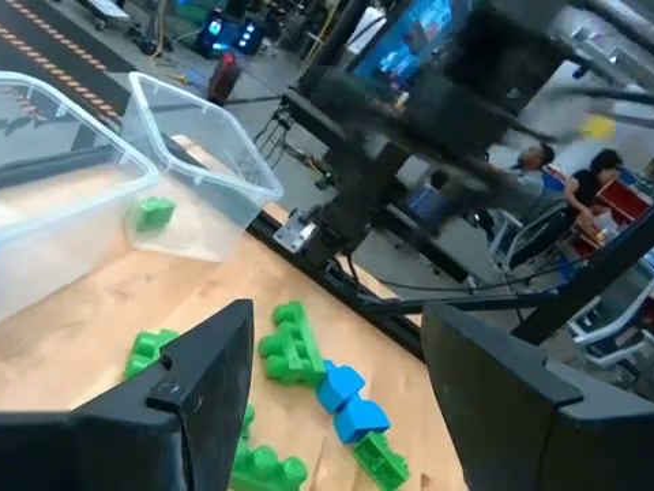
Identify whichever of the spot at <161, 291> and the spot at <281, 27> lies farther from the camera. The spot at <281, 27>.
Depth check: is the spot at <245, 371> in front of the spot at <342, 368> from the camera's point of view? Yes.
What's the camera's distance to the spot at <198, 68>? 433.9 centimeters.
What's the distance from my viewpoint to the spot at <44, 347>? 39.2 centimeters.
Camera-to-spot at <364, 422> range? 53.5 centimeters.
